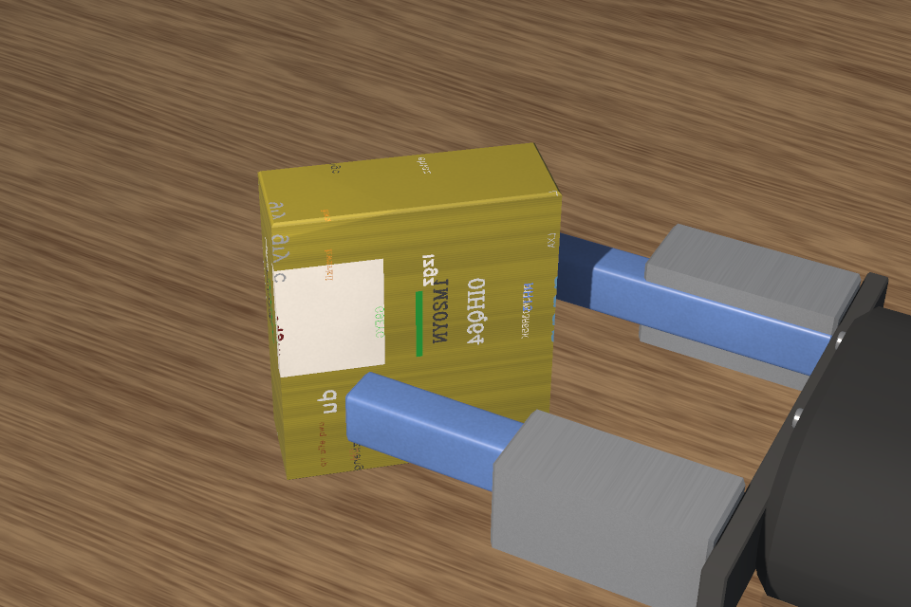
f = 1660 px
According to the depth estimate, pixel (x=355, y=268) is 422 mm from the camera.
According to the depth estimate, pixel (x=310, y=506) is 1729 mm from the camera.
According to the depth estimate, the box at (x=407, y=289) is 430 mm from the camera.
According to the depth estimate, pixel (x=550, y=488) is 377 mm from the camera.
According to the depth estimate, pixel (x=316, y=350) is 435 mm from the camera.
